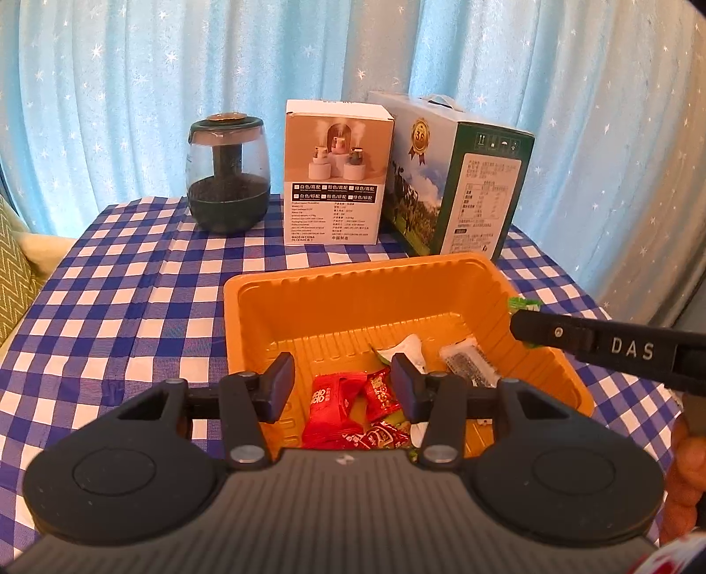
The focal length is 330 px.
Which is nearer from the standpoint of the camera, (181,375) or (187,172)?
(181,375)

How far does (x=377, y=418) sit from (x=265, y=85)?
25.88 inches

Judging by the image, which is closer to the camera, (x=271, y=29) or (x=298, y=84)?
(x=271, y=29)

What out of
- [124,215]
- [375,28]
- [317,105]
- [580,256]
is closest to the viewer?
[317,105]

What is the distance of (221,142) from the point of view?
396mm

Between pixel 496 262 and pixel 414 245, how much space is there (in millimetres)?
131

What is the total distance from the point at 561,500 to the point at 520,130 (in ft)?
1.331

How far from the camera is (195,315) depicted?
330mm

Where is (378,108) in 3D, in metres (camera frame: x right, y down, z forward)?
(0.046, -0.232, 0.404)

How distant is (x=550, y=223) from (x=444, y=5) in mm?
607

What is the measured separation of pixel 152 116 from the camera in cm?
62.7

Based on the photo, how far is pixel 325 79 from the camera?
0.635 metres

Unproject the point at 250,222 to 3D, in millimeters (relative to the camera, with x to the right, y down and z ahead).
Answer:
(-137, -83, 465)

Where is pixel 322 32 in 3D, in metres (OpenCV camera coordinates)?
(-0.048, -0.538, 0.570)

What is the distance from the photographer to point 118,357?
268 millimetres

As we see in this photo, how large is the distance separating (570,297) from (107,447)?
53.6cm

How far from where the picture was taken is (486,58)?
1.653ft

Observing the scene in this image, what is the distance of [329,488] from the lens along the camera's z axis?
5.1 centimetres

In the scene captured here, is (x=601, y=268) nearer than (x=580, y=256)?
No

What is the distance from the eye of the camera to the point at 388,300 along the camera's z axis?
33.0 cm

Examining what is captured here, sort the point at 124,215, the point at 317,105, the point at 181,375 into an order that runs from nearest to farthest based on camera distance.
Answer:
the point at 181,375 → the point at 317,105 → the point at 124,215

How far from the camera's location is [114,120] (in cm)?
61.6

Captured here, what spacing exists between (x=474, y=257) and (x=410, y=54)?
418 millimetres
